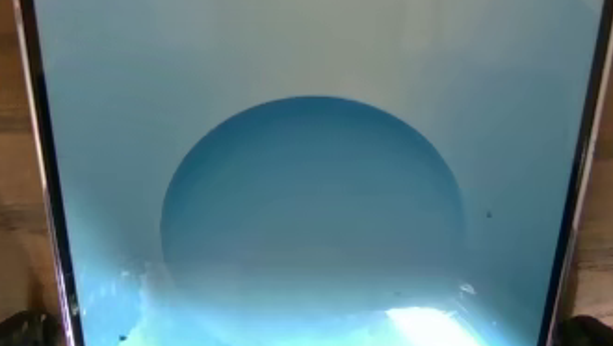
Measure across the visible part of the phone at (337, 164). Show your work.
Physical size ≈ 7.2 cm
Edge pixels: (41, 164), (586, 164)
Size in the image = 586 - 41 = 545 px
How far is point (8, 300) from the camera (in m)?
0.092
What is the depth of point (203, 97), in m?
0.075
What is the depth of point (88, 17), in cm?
7.1
